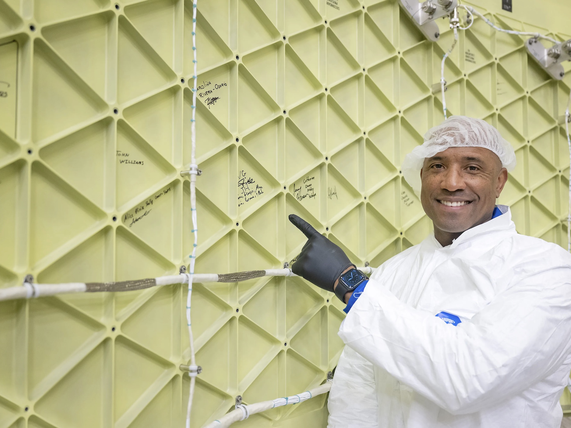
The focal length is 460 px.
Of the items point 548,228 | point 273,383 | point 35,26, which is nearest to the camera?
point 35,26

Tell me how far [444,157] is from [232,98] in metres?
0.52

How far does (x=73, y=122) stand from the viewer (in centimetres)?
81

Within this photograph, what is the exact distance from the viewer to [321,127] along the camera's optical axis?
119cm

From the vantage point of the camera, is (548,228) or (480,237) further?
(548,228)

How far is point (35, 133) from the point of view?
767mm

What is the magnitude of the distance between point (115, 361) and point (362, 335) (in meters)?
0.45

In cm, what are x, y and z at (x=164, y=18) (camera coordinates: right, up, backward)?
(-24, 39, -94)

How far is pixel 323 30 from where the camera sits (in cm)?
119

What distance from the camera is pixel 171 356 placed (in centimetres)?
92

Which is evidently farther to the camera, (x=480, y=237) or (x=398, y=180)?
(x=398, y=180)

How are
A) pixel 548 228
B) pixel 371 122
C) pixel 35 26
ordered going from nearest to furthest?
pixel 35 26 → pixel 371 122 → pixel 548 228

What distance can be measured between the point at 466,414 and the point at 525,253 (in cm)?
34

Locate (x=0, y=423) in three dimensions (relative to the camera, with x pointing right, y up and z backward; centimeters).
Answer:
(-43, -32, -71)

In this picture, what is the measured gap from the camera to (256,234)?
3.53 feet

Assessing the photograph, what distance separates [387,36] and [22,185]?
3.39 ft

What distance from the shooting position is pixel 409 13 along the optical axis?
1.35 metres

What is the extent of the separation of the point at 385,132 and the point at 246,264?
1.94 ft

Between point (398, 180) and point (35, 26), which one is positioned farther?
point (398, 180)

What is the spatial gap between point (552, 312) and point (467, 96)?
34.6 inches

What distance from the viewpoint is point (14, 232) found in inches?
29.4

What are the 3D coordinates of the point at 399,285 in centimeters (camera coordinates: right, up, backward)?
(28, -18, -114)

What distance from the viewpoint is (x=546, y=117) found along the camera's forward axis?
1624 millimetres
